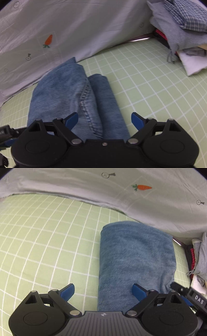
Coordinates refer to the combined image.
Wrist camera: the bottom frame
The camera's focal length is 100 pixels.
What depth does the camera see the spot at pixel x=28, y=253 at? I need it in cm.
approx. 16.0 centimeters
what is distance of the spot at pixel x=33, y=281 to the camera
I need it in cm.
approx. 14.3 centimeters
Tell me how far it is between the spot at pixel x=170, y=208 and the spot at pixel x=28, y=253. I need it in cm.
approx. 52.4 centimeters
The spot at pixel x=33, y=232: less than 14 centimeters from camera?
no
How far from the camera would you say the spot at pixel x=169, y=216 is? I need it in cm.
approx. 33.7 centimeters
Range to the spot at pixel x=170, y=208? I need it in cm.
approx. 30.1 centimeters
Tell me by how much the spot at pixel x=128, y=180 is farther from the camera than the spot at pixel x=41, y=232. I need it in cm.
approx. 6.5 centimeters
